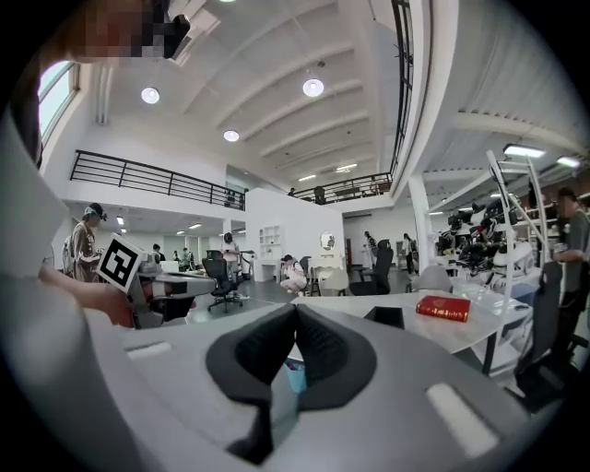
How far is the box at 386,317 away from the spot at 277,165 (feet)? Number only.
28.7
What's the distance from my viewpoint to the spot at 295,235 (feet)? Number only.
14.9
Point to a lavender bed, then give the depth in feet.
not in frame
